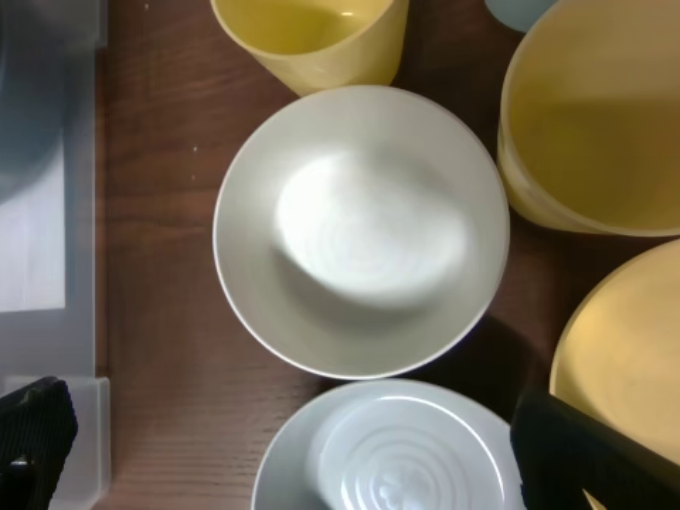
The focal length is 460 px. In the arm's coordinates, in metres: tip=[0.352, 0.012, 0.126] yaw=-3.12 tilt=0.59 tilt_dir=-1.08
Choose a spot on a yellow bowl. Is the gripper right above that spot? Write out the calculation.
Yellow bowl: at (648, 373)
Spot straight below the gripper: (356, 361)
Gap right in the picture ~ 0.115 m
Gap up in the picture ~ -0.004 m
Picture right, in the arm's axes = (cos(yaw), sin(yaw)) = (cos(-3.12), sin(-3.12)) = (-1.000, -0.022)
Picture up, in the arm's axes = (-sin(yaw), cos(yaw)) = (0.022, -1.000)
Move = gap right * picture right + gap up * picture up = 0.115 * (-1.000, -0.022) + (-0.004) * (0.022, -1.000) = (-0.115, 0.001) m
Goal = tip + move = (0.352, 0.012) + (-0.115, 0.001) = (0.237, 0.013) m
Distance to move = sqrt((-0.115)**2 + 0.001**2) = 0.115 m
Lined up (within 0.02 m)? 0.115 >= 0.02, so no
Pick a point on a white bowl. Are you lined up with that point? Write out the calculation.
White bowl: at (361, 235)
Spot straight below the gripper: (356, 361)
Gap right in the picture ~ -0.003 m
Gap up in the picture ~ 0.056 m
Picture right, in the arm's axes = (cos(yaw), sin(yaw)) = (cos(-3.12), sin(-3.12)) = (-1.000, -0.022)
Picture up, in the arm's axes = (-sin(yaw), cos(yaw)) = (0.022, -1.000)
Move = gap right * picture right + gap up * picture up = -0.003 * (-1.000, -0.022) + 0.056 * (0.022, -1.000) = (0.004, -0.056) m
Goal = tip + move = (0.352, 0.012) + (0.004, -0.056) = (0.356, -0.044) m
Distance to move = sqrt(0.004**2 + (-0.056)**2) = 0.056 m
Lined up (within 0.02 m)? 0.056 >= 0.02, so no
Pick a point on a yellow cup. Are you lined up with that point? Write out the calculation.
Yellow cup: at (301, 37)
Spot straight below the gripper: (356, 361)
Gap right in the picture ~ -0.031 m
Gap up in the picture ~ 0.157 m
Picture right, in the arm's axes = (cos(yaw), sin(yaw)) = (cos(-3.12), sin(-3.12)) = (-1.000, -0.022)
Picture up, in the arm's axes = (-sin(yaw), cos(yaw)) = (0.022, -1.000)
Move = gap right * picture right + gap up * picture up = -0.031 * (-1.000, -0.022) + 0.157 * (0.022, -1.000) = (0.034, -0.156) m
Goal = tip + move = (0.352, 0.012) + (0.034, -0.156) = (0.386, -0.144) m
Distance to move = sqrt(0.034**2 + (-0.156)**2) = 0.160 m
Lined up (within 0.02 m)? 0.160 >= 0.02, so no
